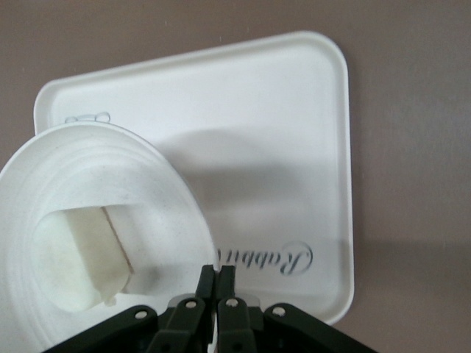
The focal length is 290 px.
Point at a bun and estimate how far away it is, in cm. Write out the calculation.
Position in the image: (81, 257)
Edge pixels: (66, 210), (93, 306)
Size in the image = √((93 - 66)² + (306 - 210)²) = 100 px
Real size ≈ 5.9 cm
Depth = focal length · real size / size in the image = 290 · 5.9 / 100 = 17.1 cm
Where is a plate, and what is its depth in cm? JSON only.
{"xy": [165, 184], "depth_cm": 18.0}
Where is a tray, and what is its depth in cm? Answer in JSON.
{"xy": [294, 146], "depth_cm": 22.1}
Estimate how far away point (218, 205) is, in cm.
24.5
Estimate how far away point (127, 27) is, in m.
0.269
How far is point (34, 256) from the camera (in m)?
0.168
